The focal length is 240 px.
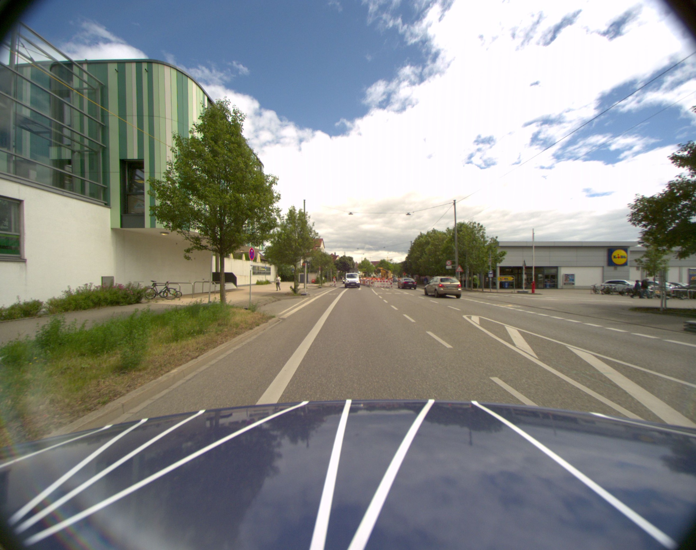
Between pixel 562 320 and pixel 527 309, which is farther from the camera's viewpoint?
pixel 527 309

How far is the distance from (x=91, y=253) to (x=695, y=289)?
132 feet

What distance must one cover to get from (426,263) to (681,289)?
24003 millimetres

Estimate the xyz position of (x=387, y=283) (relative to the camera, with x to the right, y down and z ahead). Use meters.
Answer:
(5.79, 0.92, 37.30)

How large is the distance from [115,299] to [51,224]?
3449 millimetres

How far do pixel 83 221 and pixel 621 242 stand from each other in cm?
5529

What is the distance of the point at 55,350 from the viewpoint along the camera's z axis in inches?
175

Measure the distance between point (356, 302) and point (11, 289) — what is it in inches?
534

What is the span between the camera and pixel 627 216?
13393mm

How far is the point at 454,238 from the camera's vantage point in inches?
1274

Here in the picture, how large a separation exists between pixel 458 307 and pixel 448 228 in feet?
97.8

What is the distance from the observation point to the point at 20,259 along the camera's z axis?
8.45 metres

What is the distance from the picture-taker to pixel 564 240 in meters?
34.4

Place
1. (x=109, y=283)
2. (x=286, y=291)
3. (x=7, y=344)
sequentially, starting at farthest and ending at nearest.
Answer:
1. (x=286, y=291)
2. (x=109, y=283)
3. (x=7, y=344)

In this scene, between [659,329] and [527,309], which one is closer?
[659,329]

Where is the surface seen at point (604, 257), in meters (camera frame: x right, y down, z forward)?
(36.80, -2.87, 35.26)

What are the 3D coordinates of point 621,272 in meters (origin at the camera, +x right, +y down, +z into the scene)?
(39.32, -0.73, 35.37)

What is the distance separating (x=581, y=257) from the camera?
1385 inches

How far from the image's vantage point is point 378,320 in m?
8.96

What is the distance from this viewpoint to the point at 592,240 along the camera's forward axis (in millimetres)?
34416

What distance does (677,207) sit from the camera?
11.3m

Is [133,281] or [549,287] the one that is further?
[549,287]

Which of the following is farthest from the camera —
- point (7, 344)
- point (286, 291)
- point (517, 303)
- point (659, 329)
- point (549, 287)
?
point (549, 287)
